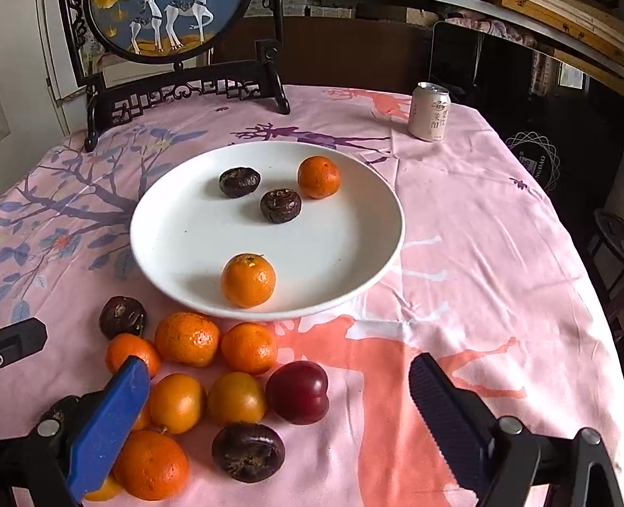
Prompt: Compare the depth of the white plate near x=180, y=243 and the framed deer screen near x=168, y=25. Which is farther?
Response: Comparing how far the white plate near x=180, y=243 and the framed deer screen near x=168, y=25 are from the camera, the farther is the framed deer screen.

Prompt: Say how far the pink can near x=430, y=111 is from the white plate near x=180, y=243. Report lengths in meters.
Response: The estimated distance from the white plate near x=180, y=243 to the pink can near x=430, y=111 is 0.416 m.

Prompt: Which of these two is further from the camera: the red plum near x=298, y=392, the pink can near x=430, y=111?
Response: Of the red plum near x=298, y=392 and the pink can near x=430, y=111, the more distant from the viewpoint is the pink can.

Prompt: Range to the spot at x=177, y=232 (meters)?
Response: The picture puts the spot at x=177, y=232 at a depth of 0.303 m.

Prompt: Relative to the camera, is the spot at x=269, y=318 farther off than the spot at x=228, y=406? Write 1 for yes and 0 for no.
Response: 1

